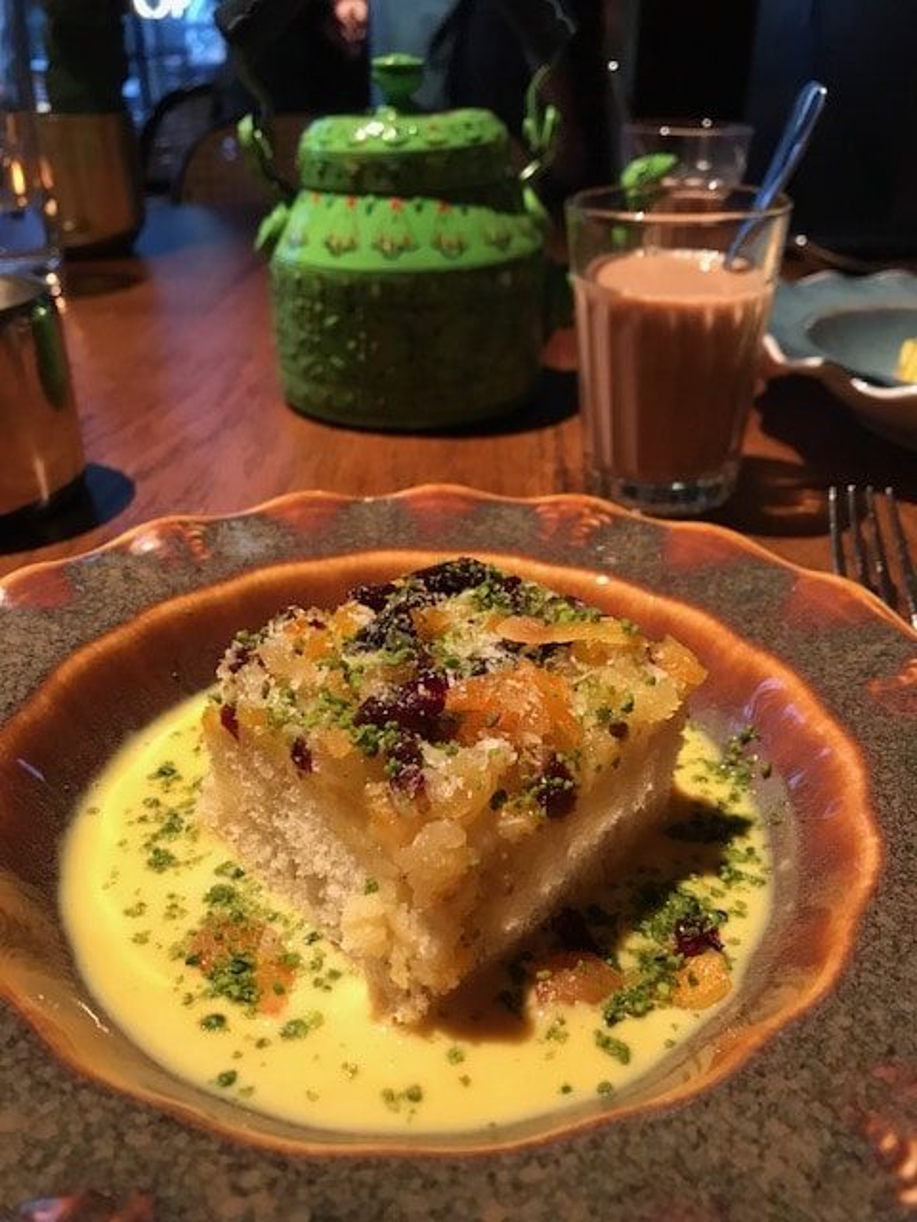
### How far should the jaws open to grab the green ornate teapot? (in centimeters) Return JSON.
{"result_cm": 11.9}

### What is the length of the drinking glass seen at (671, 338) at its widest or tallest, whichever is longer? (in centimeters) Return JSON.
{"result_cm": 9.8}

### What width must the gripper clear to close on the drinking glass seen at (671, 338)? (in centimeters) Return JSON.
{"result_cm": 5.5}

